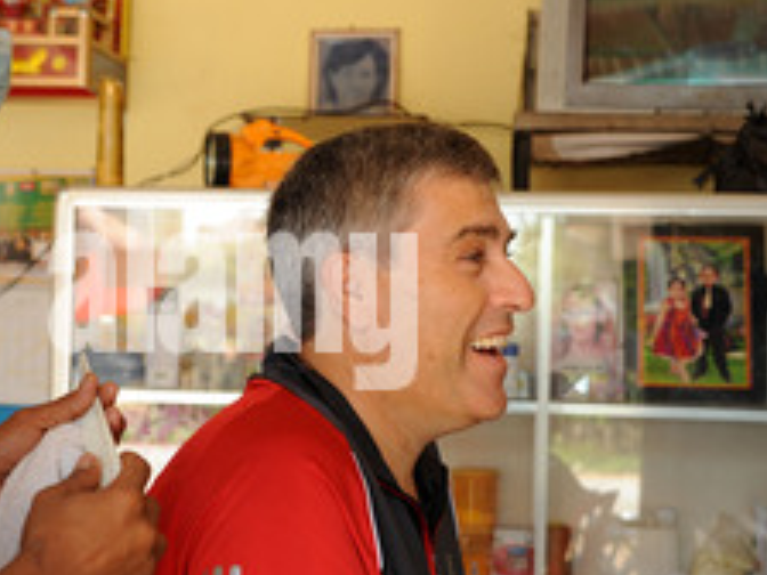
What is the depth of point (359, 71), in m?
3.600
